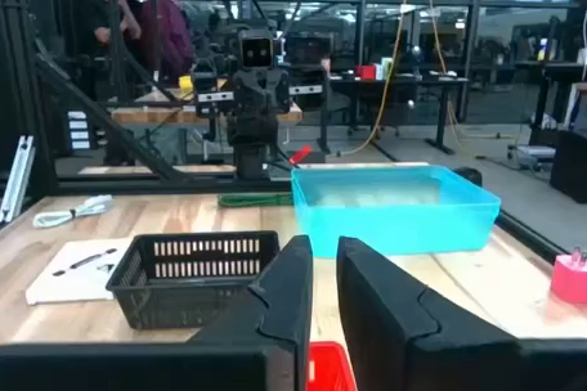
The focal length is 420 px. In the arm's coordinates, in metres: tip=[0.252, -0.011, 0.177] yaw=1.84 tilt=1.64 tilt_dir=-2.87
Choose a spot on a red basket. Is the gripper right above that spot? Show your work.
Red basket: at (335, 381)
Spot straight below the gripper: below the picture
Offset right in the picture ≈ 0.015 m
Offset up in the picture ≈ 0.134 m
Picture right, in the arm's axes = (cos(yaw), sin(yaw)) = (cos(1.84), sin(1.84)) = (-0.266, 0.964)
Picture up, in the arm's axes = (-sin(yaw), cos(yaw)) = (-0.964, -0.266)
Move = offset right × picture right + offset up × picture up = 0.015 × (-0.266, 0.964) + 0.134 × (-0.964, -0.266) = (-0.133, -0.021) m
Goal = tip + move = (0.252, -0.011) + (-0.133, -0.021) = (0.119, -0.032) m
Distance to move = √((-0.133)² + (-0.021)²) = 0.135 m
Lined up (within 0.02 m)? 0.135 ≥ 0.02, so no
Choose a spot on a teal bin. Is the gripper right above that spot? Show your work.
Teal bin: at (412, 209)
Spot straight below the gripper: below the picture
Offset right in the picture ≈ 0.134 m
Offset up in the picture ≈ 0.385 m
Picture right, in the arm's axes = (cos(yaw), sin(yaw)) = (cos(1.84), sin(1.84)) = (-0.266, 0.964)
Picture up, in the arm's axes = (-sin(yaw), cos(yaw)) = (-0.964, -0.266)
Move = offset right × picture right + offset up × picture up = 0.134 × (-0.266, 0.964) + 0.385 × (-0.964, -0.266) = (-0.407, 0.027) m
Goal = tip + move = (0.252, -0.011) + (-0.407, 0.027) = (-0.155, 0.016) m
Distance to move = √((-0.407)² + 0.027²) = 0.408 m
Lined up (within 0.02 m)? 0.408 ≥ 0.02, so no
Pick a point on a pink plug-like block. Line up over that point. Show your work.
Pink plug-like block: at (574, 279)
Spot straight below the gripper: below the picture
Offset right in the picture ≈ 0.277 m
Offset up in the picture ≈ 0.283 m
Picture right, in the arm's axes = (cos(yaw), sin(yaw)) = (cos(1.84), sin(1.84)) = (-0.266, 0.964)
Picture up, in the arm's axes = (-sin(yaw), cos(yaw)) = (-0.964, -0.266)
Move = offset right × picture right + offset up × picture up = 0.277 × (-0.266, 0.964) + 0.283 × (-0.964, -0.266) = (-0.346, 0.192) m
Goal = tip + move = (0.252, -0.011) + (-0.346, 0.192) = (-0.094, 0.181) m
Distance to move = √((-0.346)² + 0.192²) = 0.396 m
Lined up before the move (within 0.02 m)? 0.396 ≥ 0.02, so no
